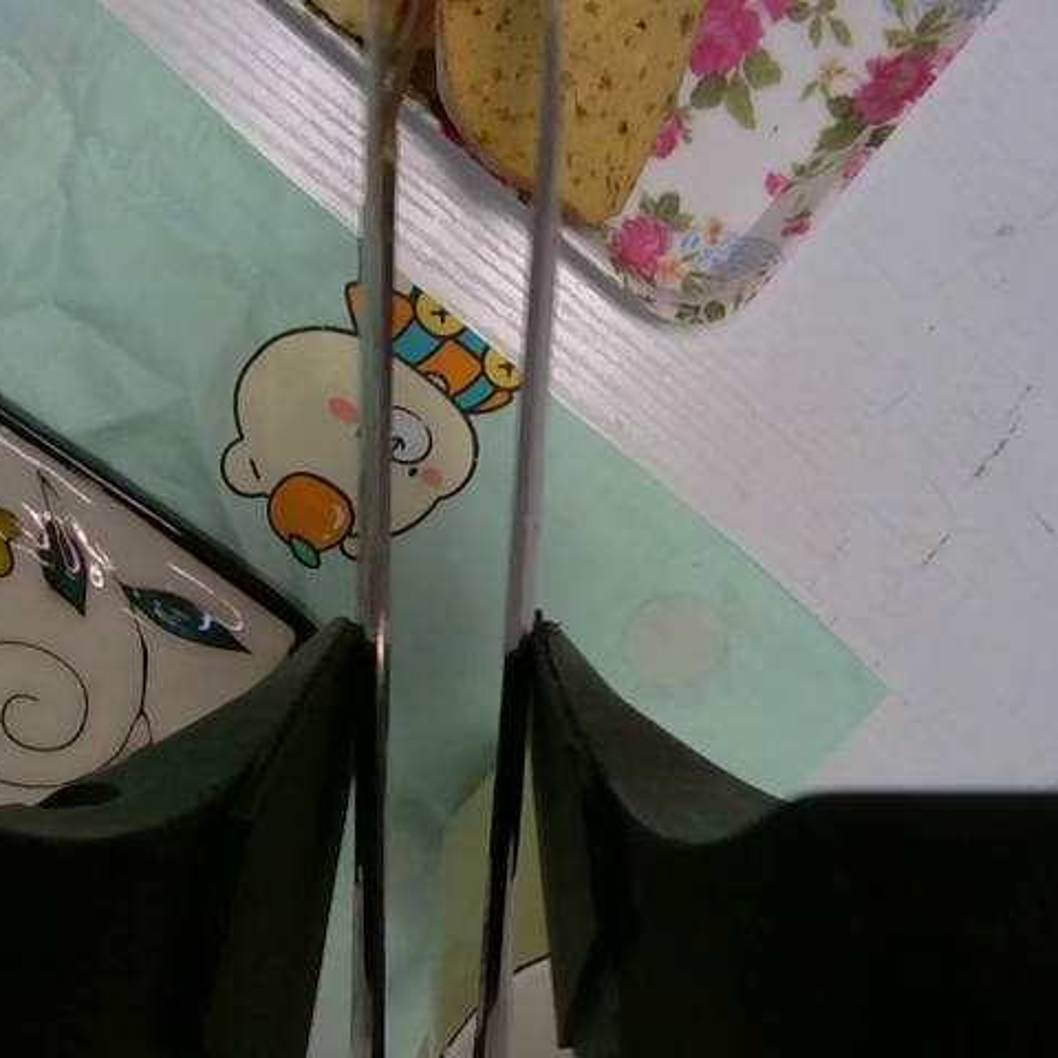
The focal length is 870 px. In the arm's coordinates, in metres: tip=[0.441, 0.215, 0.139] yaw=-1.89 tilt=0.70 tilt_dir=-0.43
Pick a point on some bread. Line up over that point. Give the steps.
Bread: at (624, 49)
Going straight down, the gripper lands at: (427, 522)
Gap right in the picture ~ 0.047 m
Gap up in the picture ~ 0.122 m
Picture right, in the arm's axes = (cos(yaw), sin(yaw)) = (cos(-1.89), sin(-1.89)) = (-0.314, -0.949)
Picture up, in the arm's axes = (-sin(yaw), cos(yaw)) = (0.949, -0.314)
Move = gap right * picture right + gap up * picture up = 0.047 * (-0.314, -0.949) + 0.122 * (0.949, -0.314) = (0.101, -0.083) m
New position = tip + move = (0.441, 0.215) + (0.101, -0.083) = (0.542, 0.132) m
Length of the move = sqrt(0.101**2 + (-0.083)**2) = 0.131 m
Lined up to begin with (within 0.02 m)? 0.131 >= 0.02, so no
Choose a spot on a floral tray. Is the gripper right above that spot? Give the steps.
Floral tray: at (796, 87)
Going straight down, the gripper lands at: (427, 522)
Gap right in the picture ~ 0.106 m
Gap up in the picture ~ 0.127 m
Picture right, in the arm's axes = (cos(yaw), sin(yaw)) = (cos(-1.89), sin(-1.89)) = (-0.314, -0.949)
Picture up, in the arm's axes = (-sin(yaw), cos(yaw)) = (0.949, -0.314)
Move = gap right * picture right + gap up * picture up = 0.106 * (-0.314, -0.949) + 0.127 * (0.949, -0.314) = (0.087, -0.140) m
New position = tip + move = (0.441, 0.215) + (0.087, -0.140) = (0.528, 0.075) m
Length of the move = sqrt(0.087**2 + (-0.140)**2) = 0.165 m
Lined up (within 0.02 m)? 0.165 >= 0.02, so no
